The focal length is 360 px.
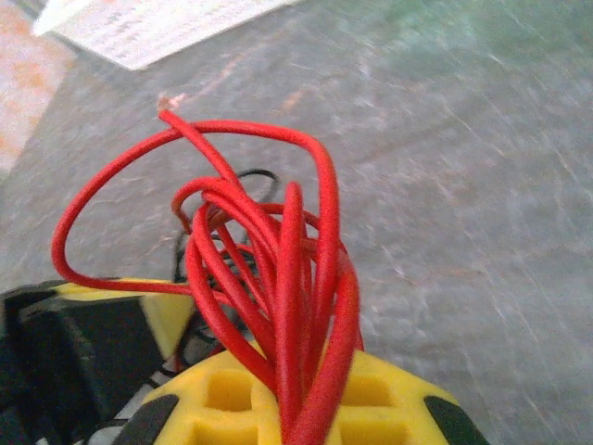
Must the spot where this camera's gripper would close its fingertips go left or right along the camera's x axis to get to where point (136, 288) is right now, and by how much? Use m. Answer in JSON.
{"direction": "left", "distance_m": 0.080}

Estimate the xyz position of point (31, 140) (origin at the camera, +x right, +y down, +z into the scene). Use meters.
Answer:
(-0.438, -0.129, 0.586)

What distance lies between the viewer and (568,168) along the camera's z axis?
163mm

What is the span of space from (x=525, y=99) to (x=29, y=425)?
26.3cm

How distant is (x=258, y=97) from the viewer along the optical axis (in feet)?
1.024

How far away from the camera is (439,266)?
0.174 meters

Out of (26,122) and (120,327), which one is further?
(26,122)

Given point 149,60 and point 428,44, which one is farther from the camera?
point 149,60

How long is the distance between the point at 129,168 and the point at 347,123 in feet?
0.811

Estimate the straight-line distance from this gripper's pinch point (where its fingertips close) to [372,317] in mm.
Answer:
94

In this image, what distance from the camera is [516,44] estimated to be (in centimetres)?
20.5

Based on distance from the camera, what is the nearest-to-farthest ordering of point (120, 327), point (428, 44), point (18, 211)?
1. point (120, 327)
2. point (428, 44)
3. point (18, 211)

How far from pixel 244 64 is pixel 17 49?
580 millimetres

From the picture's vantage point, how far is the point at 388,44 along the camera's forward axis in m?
0.259

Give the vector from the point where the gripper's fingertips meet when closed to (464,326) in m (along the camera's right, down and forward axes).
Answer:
(0.071, 0.012, 0.064)

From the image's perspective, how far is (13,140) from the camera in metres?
0.645

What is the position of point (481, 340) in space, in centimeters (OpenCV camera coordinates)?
(7.6, 5.1, 15.2)

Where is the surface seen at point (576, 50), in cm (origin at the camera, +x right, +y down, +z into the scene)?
(14.3, -8.7, 18.6)

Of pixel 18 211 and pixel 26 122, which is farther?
pixel 26 122

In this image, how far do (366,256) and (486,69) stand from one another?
12.9 cm

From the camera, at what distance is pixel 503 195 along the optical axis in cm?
17.3

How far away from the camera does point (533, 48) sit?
199 mm

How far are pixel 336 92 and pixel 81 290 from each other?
0.672ft

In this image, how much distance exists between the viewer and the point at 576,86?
177 mm

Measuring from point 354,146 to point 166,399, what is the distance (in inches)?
7.75

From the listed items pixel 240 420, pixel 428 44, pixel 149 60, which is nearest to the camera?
pixel 240 420

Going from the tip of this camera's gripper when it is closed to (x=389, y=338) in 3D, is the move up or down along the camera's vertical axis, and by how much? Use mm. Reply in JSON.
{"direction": "down", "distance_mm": 21}
